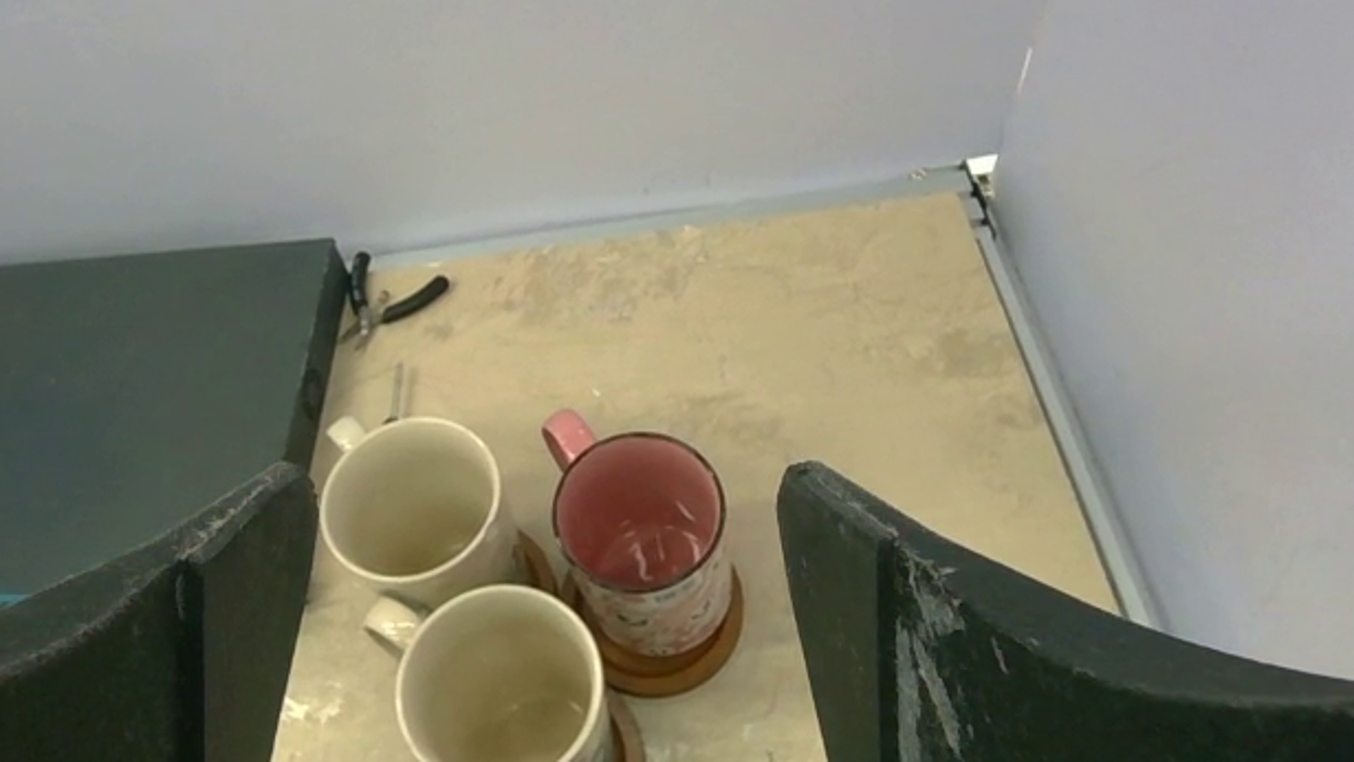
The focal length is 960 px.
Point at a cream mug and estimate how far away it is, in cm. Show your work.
Position in the image: (412, 498)
Opposite edges: (418, 417), (418, 602)
Apparent size = 602 - 417 = 185 px
True size: about 9.7 cm
Distance = focal length * true size / apparent size = 960 * 9.7 / 185 = 50.3 cm
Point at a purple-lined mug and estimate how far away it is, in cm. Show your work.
Position in the image: (639, 503)
Opposite edges: (629, 435), (656, 654)
Apparent size = sqrt((656 - 629)^2 + (654 - 435)^2) = 221 px
True size: about 12.3 cm
Distance = focal length * true size / apparent size = 960 * 12.3 / 221 = 53.4 cm
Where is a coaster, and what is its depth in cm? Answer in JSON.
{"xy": [646, 675], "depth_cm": 54.7}
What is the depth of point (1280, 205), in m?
0.42
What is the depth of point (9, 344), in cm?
72.8
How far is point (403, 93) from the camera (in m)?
0.68
